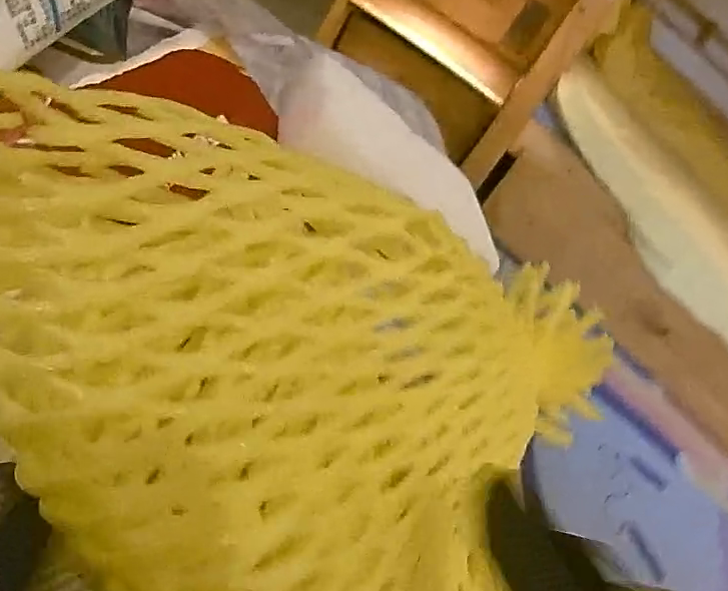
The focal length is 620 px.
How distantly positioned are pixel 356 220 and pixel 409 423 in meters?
0.043

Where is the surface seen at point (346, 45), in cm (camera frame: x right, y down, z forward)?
(-2.6, -59.3, 138.7)

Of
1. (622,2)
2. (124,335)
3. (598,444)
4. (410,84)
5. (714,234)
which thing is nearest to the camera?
(124,335)

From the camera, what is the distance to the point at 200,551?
0.082 meters

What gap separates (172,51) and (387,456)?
0.503ft

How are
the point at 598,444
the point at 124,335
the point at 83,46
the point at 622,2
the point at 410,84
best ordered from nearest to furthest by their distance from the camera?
1. the point at 124,335
2. the point at 83,46
3. the point at 598,444
4. the point at 410,84
5. the point at 622,2

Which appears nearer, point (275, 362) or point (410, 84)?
point (275, 362)

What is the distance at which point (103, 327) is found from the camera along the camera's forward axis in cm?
8.6

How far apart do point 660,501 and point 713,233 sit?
565 millimetres

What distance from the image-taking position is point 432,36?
1297mm

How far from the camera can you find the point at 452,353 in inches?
5.58

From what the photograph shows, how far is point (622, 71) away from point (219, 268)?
2.106m

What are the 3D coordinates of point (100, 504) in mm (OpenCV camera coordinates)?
(-36, 30, 78)

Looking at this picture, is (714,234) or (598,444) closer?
(598,444)

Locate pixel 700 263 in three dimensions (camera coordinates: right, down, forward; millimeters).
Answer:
(726, -71, 1183)

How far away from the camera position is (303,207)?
0.121 m

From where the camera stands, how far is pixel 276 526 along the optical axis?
91 mm

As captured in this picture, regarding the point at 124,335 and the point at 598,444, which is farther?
the point at 598,444

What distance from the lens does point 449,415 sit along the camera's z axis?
0.136 meters

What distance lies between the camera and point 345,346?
0.118 metres

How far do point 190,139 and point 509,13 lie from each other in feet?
5.136

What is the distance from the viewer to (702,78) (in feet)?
7.255

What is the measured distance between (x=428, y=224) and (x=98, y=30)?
0.165 m
